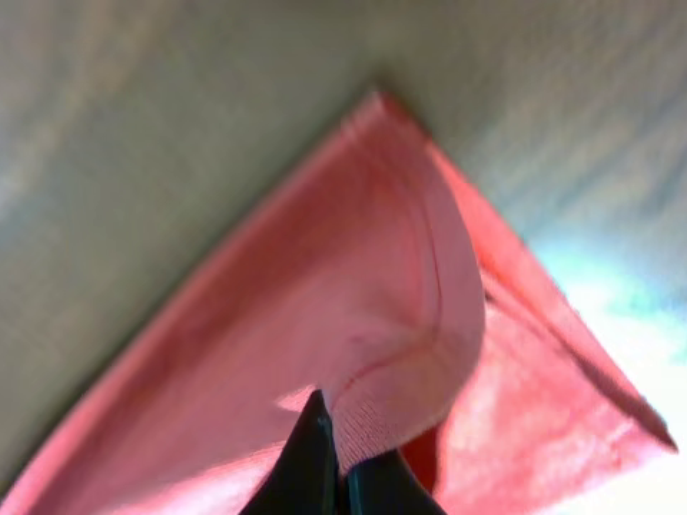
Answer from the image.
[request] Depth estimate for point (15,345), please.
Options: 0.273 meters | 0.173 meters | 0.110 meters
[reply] 0.273 meters
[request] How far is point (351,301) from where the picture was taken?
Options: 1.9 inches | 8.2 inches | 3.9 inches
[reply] 8.2 inches
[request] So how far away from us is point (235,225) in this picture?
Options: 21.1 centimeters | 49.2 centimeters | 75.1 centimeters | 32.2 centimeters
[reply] 21.1 centimeters
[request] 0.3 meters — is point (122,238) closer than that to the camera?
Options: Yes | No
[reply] Yes
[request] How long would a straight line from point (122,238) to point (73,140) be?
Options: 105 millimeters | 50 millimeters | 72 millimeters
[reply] 50 millimeters
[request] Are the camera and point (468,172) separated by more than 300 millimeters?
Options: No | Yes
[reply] No
